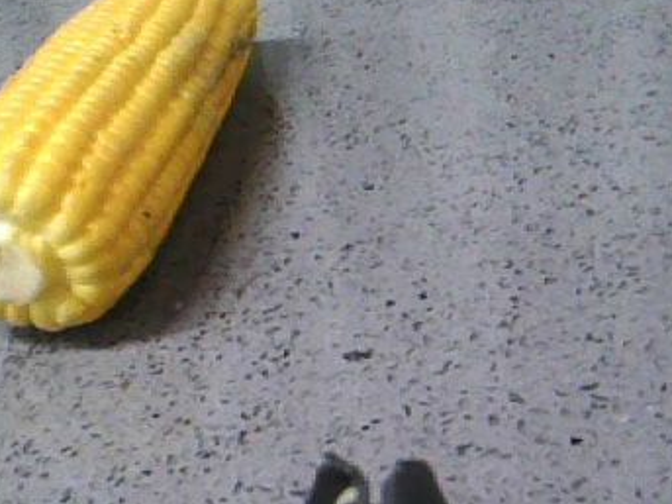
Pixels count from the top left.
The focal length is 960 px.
Pixel x=220, y=465 or pixel x=475, y=71: which one is nearer the camera? Use a full sentence.
Between pixel x=220, y=465 and pixel x=475, y=71, the one that comes first in depth is pixel x=220, y=465.
Pixel x=347, y=346 or pixel x=620, y=51: which one is nearer the camera? Use a full sentence.
Between pixel x=347, y=346 and pixel x=620, y=51, the one that comes first in depth is pixel x=347, y=346.
Pixel x=157, y=444 or pixel x=514, y=110: which one is nearer the camera? Use a full sentence.
Between pixel x=157, y=444 and pixel x=514, y=110, the one that comes first in depth is pixel x=157, y=444.
